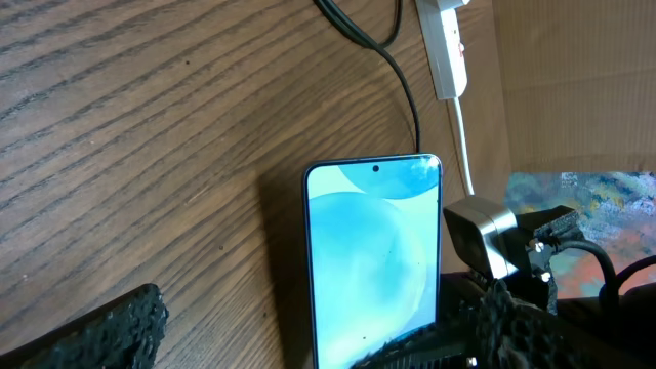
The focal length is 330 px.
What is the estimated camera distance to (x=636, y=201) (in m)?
0.72

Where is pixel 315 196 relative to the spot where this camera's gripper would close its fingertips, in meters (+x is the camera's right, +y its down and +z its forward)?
(-0.006, -0.029, 0.065)

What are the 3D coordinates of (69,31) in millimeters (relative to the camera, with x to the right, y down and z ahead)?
(-94, -56, 119)

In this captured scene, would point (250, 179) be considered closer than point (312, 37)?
Yes

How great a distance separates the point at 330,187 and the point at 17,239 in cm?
11.7

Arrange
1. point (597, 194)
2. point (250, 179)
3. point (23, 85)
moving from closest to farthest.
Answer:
point (23, 85) < point (250, 179) < point (597, 194)

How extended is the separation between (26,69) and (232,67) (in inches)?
3.34

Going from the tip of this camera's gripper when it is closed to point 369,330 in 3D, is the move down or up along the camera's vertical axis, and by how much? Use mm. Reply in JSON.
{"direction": "down", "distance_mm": 48}

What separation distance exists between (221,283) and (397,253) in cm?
9.4

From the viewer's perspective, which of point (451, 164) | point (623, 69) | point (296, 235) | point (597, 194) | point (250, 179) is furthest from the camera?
point (597, 194)

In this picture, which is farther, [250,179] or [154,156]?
[250,179]

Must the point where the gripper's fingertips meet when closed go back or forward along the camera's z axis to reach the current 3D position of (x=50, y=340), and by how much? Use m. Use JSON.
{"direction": "back", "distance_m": 0.033}

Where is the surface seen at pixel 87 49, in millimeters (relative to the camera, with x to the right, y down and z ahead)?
(-90, -51, 123)

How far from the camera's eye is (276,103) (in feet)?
0.65

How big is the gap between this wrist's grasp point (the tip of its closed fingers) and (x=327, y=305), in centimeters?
8.5

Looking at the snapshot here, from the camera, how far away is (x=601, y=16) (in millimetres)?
585

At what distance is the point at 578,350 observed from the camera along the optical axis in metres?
0.06

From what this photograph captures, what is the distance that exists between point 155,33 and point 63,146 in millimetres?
61

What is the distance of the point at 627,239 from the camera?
0.76 metres

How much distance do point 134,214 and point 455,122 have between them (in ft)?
1.41

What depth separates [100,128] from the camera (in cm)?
12.7

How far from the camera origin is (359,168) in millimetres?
165

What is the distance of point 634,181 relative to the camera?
27.49 inches

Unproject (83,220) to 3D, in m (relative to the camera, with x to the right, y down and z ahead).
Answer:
(-0.091, 0.013, 0.122)

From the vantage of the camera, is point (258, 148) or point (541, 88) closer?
point (258, 148)

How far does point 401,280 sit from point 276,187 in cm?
9.0

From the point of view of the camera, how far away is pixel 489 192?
24.36 inches
